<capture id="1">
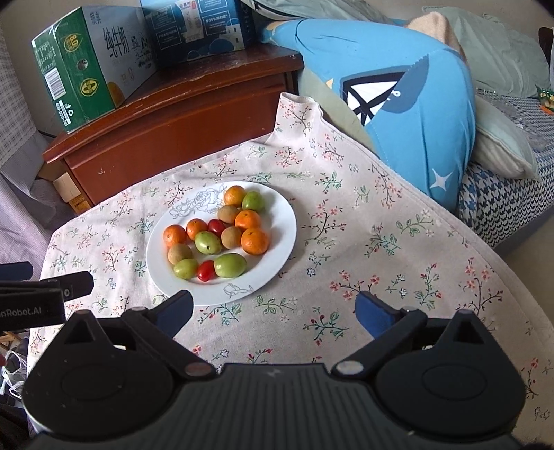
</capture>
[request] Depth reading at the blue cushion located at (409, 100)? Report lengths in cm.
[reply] About 18.4 cm.
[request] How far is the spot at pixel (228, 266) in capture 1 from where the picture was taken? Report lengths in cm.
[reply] Roughly 28.2 cm.
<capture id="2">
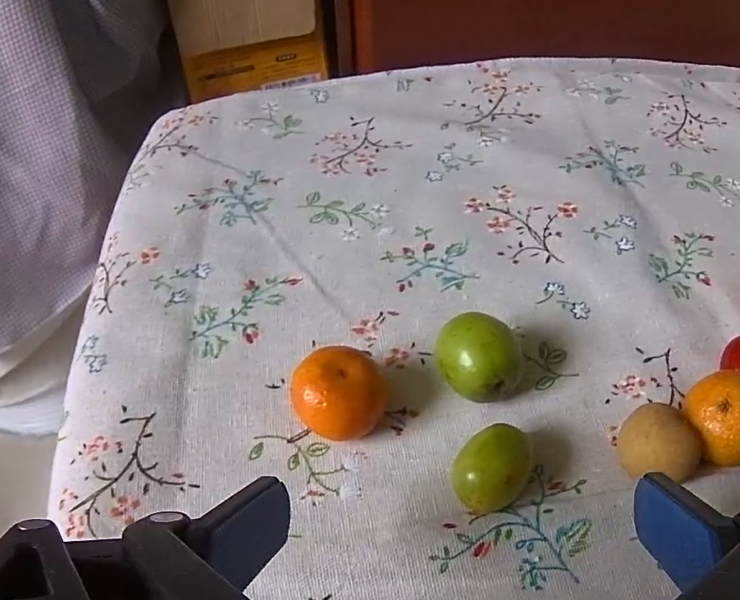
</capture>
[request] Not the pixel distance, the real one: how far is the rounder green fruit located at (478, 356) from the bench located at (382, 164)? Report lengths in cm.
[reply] Roughly 15.9 cm in a straight line.
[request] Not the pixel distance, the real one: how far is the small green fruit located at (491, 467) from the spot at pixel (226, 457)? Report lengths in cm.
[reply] Around 9.4 cm.
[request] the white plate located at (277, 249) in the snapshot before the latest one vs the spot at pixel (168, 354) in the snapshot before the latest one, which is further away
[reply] The white plate located at (277, 249) in the snapshot before the latest one, by depth.
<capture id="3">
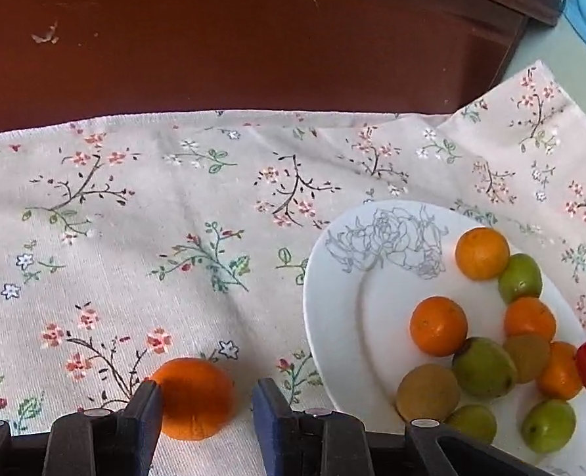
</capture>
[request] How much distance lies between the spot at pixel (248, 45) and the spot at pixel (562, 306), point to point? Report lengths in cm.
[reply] That's roughly 26.7 cm.
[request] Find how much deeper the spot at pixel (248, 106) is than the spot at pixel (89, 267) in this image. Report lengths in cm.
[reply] by 11.3 cm
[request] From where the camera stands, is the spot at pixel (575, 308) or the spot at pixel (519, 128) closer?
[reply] That would be the spot at pixel (575, 308).
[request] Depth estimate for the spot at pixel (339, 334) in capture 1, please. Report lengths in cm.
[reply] Close to 23.6 cm.
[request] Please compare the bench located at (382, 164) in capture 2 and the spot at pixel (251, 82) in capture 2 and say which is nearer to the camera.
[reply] The bench located at (382, 164) in capture 2 is closest.
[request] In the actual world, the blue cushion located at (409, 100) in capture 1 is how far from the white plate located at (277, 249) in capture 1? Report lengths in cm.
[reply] Approximately 21.6 cm.
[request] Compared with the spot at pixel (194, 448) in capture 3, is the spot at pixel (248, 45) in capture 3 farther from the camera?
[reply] Yep
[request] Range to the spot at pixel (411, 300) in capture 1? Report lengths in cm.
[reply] I'd estimate 24.2 cm.
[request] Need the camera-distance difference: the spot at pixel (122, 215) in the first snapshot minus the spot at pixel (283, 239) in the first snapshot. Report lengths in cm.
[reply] By about 10.3 cm.
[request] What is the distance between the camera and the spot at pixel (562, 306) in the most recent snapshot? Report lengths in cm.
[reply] 29.9 cm from the camera.
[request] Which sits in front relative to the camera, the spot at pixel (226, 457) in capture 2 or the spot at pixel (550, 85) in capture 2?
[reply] The spot at pixel (226, 457) in capture 2 is closer.
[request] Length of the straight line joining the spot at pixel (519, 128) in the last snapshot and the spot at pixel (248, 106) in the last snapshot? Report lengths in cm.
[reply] About 23.9 cm.
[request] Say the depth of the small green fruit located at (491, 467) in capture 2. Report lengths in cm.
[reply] Looks like 18.1 cm.
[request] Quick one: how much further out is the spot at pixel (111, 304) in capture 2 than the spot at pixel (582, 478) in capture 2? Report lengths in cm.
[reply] Close to 7.1 cm.
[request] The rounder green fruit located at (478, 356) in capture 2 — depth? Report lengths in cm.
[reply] 20.6 cm, roughly.
